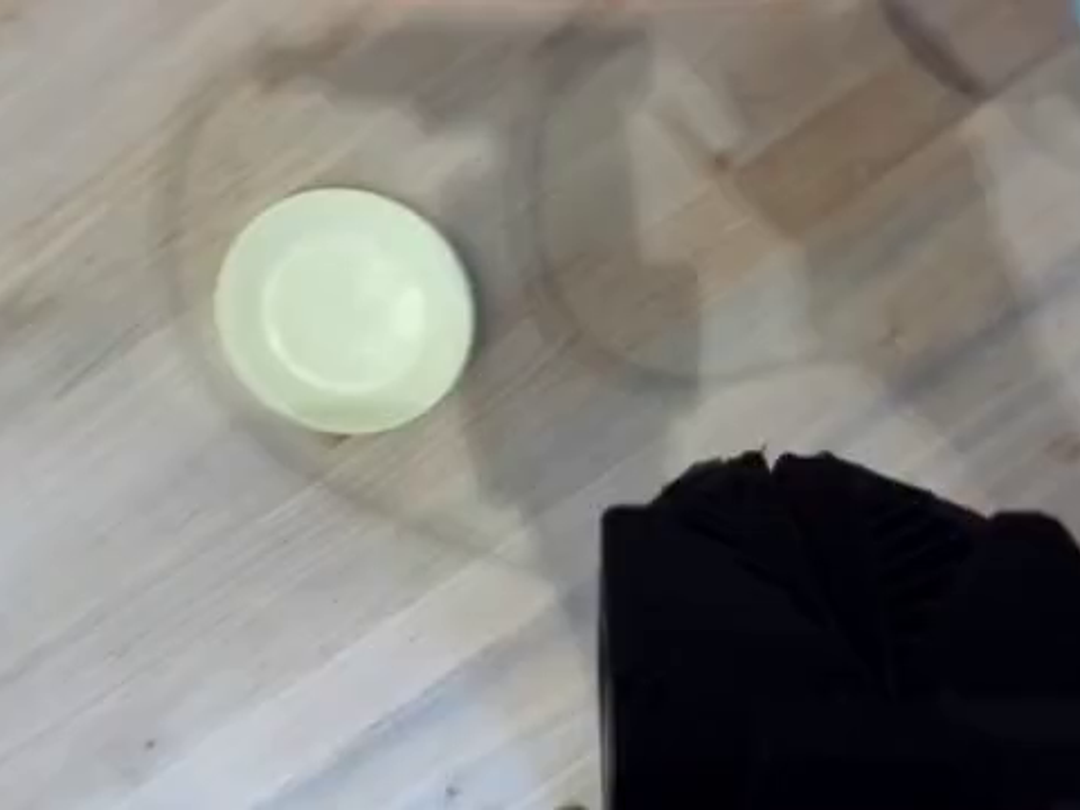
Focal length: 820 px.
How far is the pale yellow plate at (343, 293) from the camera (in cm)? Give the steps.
Physical span: about 11.5 cm
Edges: (253, 221), (435, 402)
Span in the image = sqrt((435 - 253)^2 + (402 - 221)^2) = 257 px
Distance from the camera = focal length * physical span / span in the image = 820 * 11.5 / 257 = 36.7 cm
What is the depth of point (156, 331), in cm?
37.9
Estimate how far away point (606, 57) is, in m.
0.378
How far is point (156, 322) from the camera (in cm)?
37.8
